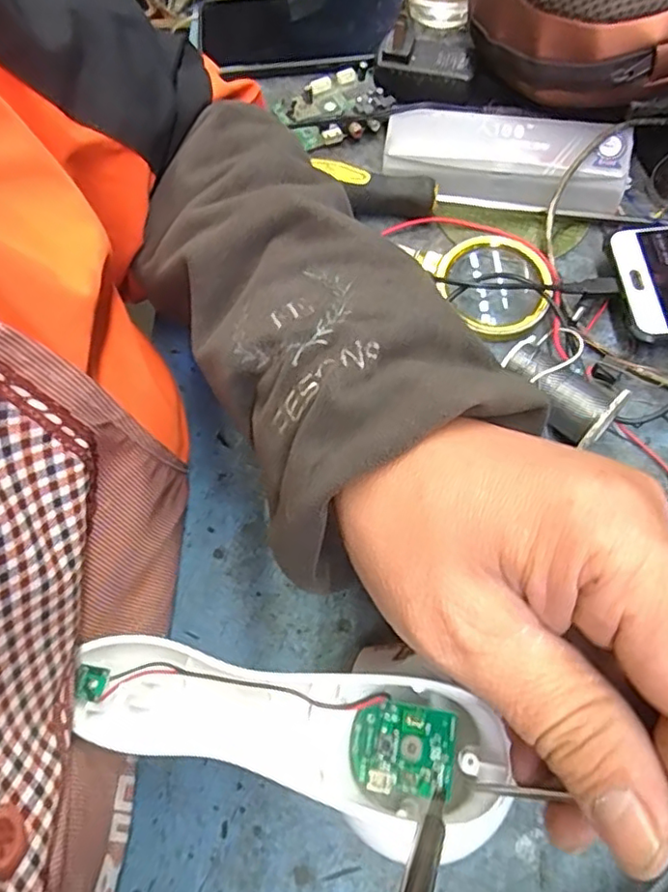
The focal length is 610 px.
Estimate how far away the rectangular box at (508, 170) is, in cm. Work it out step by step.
Endpoints: (383, 150), (629, 173)
True size ~ 15.9 cm
Size in pixels = sqrt((629 - 383)**2 + (173 - 150)**2) = 247 px
Depth = focal length * true size / size in pixels = 610 * 15.9 / 247 = 39.3 cm
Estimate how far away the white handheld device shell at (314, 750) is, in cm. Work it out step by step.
Endpoints: (74, 732), (505, 798)
True size ~ 16.1 cm
Size in pixels = sqrt((505 - 74)**2 + (798 - 732)**2) = 436 px
Depth = focal length * true size / size in pixels = 610 * 16.1 / 436 = 22.5 cm
